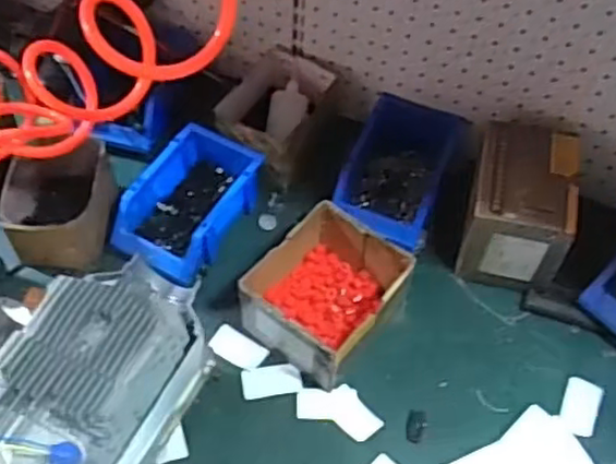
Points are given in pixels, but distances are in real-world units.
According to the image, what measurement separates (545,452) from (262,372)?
0.32m

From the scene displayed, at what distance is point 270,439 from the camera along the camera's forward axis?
0.79m

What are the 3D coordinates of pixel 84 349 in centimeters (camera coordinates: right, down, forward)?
(-19.5, 10.3, 63.0)

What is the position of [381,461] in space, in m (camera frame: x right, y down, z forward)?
(0.077, 0.242, 0.768)

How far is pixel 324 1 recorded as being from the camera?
2.934ft

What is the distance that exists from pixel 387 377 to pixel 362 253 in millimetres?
142

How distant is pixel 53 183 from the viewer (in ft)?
3.13

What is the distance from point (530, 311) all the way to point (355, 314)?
205mm

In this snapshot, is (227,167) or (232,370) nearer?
(232,370)

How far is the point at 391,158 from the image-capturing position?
98.7 cm

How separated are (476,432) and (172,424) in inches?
12.88

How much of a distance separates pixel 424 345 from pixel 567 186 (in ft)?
0.77

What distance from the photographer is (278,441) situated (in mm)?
788

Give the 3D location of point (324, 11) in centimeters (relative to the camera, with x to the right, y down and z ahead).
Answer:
(2.0, -26.7, 90.5)

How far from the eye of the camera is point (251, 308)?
808mm

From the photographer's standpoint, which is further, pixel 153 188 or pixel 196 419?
pixel 153 188

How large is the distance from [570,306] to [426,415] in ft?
0.71

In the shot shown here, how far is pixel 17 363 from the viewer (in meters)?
0.62

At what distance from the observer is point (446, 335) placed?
855 millimetres

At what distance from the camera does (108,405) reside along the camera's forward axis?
23.99 inches

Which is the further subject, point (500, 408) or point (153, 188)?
point (153, 188)
